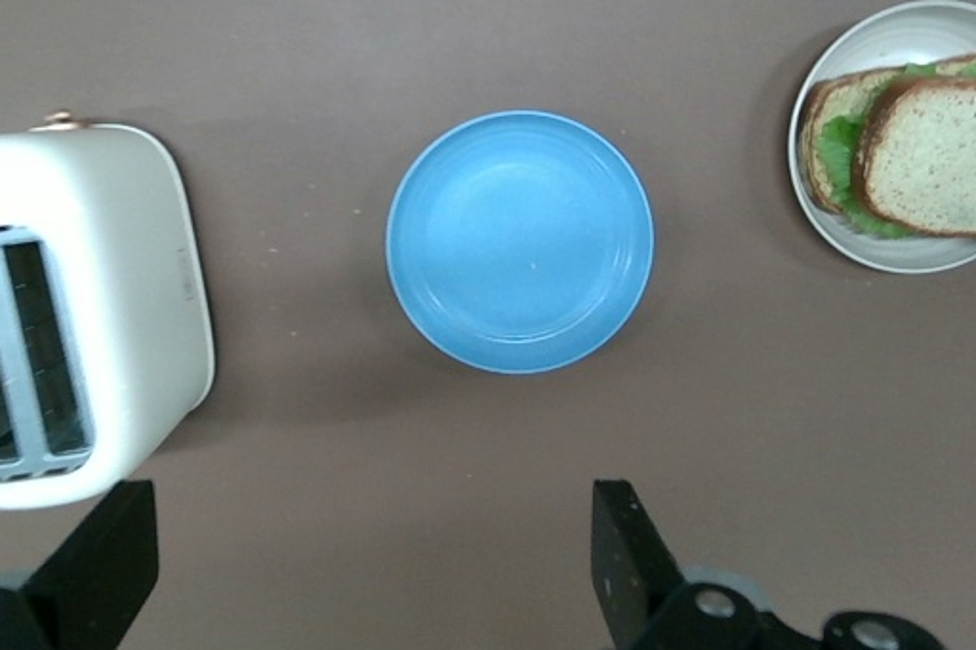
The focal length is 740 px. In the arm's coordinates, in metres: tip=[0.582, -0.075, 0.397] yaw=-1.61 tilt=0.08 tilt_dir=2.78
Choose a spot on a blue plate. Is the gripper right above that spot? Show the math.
Blue plate: pixel (521, 231)
Where the gripper would land: (424, 209)
Gap right in the picture ≈ 0.074 m
Gap up in the picture ≈ -0.019 m
Picture right, in the arm's axes = (cos(yaw), sin(yaw)) = (cos(-1.61), sin(-1.61)) = (-0.039, -0.999)
Picture up, in the arm's axes = (-sin(yaw), cos(yaw)) = (0.999, -0.039)
Move = gap right · picture right + gap up · picture up = 0.074 · (-0.039, -0.999) + (-0.019) · (0.999, -0.039) = (-0.022, -0.073) m
Goal = tip + move = (0.582, -0.075) + (-0.022, -0.073) = (0.560, -0.148) m
Length of the move = √((-0.022)² + (-0.073)²) = 0.076 m
Lined up (within 0.02 m)? 0.076 ≥ 0.02, so no
